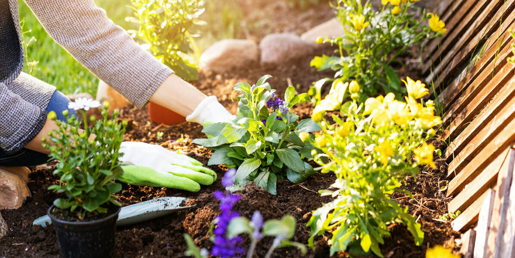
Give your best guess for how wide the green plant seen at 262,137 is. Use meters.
0.25m.
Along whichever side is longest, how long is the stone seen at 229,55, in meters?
0.20m.
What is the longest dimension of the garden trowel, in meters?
0.31m.
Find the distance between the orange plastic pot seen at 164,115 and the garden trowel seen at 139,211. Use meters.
0.45m.
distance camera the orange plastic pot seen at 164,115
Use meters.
1.48m.
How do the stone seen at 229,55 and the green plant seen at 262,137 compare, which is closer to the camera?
The green plant.
